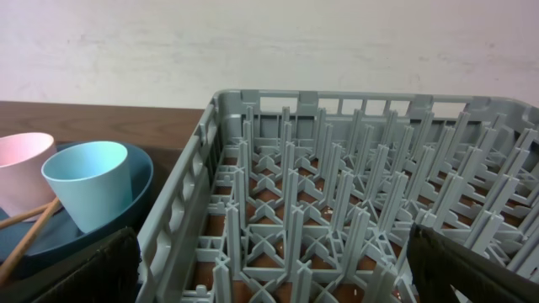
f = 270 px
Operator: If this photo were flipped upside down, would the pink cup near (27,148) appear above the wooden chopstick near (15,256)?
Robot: No.
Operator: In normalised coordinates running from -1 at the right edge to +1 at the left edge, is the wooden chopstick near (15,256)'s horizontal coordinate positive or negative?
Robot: Positive.
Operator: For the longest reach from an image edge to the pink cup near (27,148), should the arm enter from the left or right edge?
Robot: Right.
